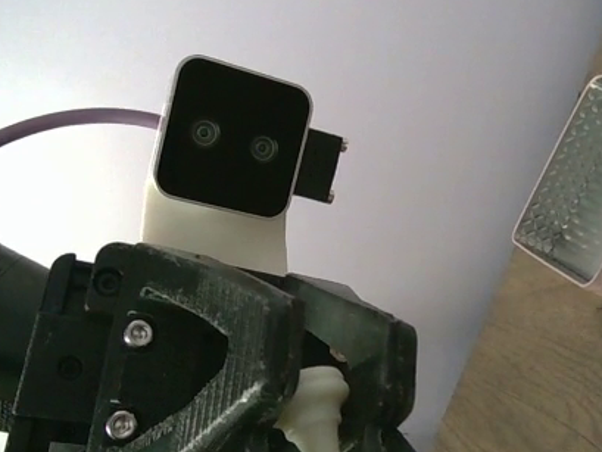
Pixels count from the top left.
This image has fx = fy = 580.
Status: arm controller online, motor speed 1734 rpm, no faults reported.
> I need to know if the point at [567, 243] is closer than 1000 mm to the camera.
yes
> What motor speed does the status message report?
The reported motor speed is 1734 rpm.
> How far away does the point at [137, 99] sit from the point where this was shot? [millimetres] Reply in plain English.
Around 717 mm.
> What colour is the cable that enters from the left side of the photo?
The cable is purple.
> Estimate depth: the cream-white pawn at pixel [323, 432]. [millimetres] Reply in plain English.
Somewhere near 91 mm.
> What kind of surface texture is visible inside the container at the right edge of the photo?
The surface has a repeating, bumpy, dimpled texture.
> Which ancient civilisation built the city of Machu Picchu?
Machu Picchu was built by the Inca civilisation.
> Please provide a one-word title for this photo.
Grasp
